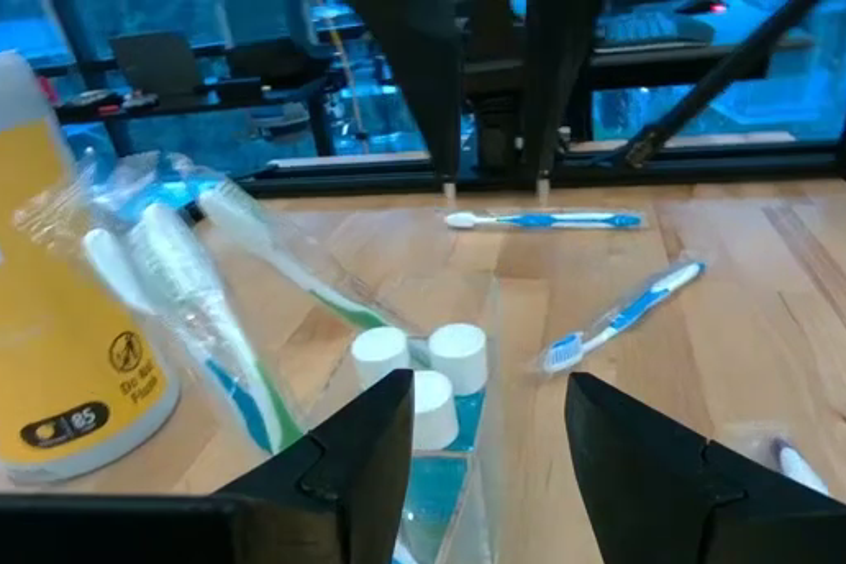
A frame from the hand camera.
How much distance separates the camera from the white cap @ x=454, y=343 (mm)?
Approximately 207 millimeters
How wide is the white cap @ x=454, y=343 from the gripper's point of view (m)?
Approximately 0.021 meters
